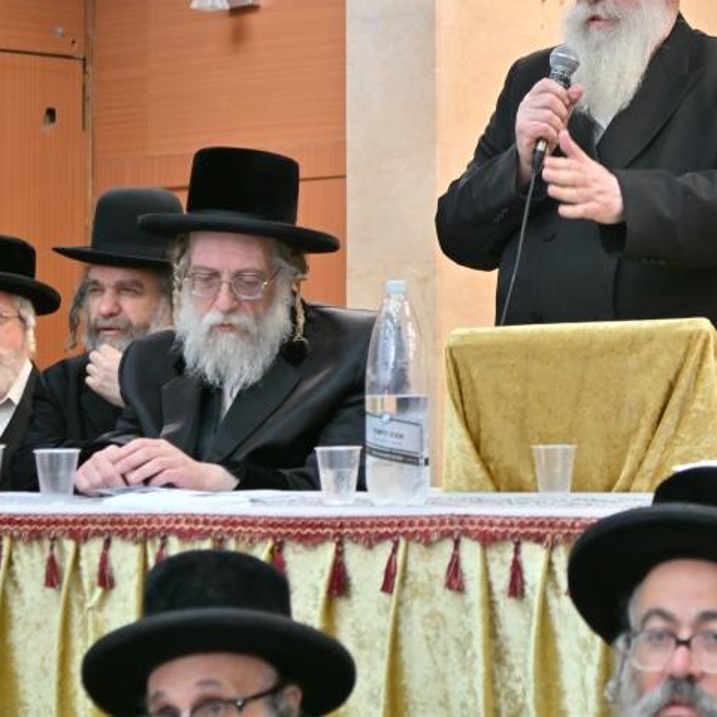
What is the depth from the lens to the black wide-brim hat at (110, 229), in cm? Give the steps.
Opposite edges: (53, 248), (171, 248)
Physical size across the line of sight ≈ 23.0 cm
Size in the image = 171 − 53 = 118 px
Focal length ≈ 2760 px
Distance from the camera = focal length × physical size / size in the image = 2760 × 23.0 / 118 = 538.0 cm
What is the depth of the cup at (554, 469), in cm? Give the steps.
Opposite edges: (554, 443), (554, 496)
Physical size across the line of sight ≈ 8.0 cm
Size in the image = 496 − 443 = 53 px
Distance from the camera = focal length × physical size / size in the image = 2760 × 8.0 / 53 = 416.6 cm
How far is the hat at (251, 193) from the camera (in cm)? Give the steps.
Opposite edges: (141, 217), (340, 242)
Physical size across the line of sight ≈ 33.5 cm
Size in the image = √((340 − 141)² + (242 − 217)²) = 201 px
Distance from the camera = focal length × physical size / size in the image = 2760 × 33.5 / 201 = 460.0 cm
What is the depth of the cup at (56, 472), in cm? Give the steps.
Opposite edges: (57, 448), (57, 496)
Physical size across the line of sight ≈ 7.3 cm
Size in the image = 496 − 448 = 48 px
Distance from the camera = focal length × physical size / size in the image = 2760 × 7.3 / 48 = 419.8 cm
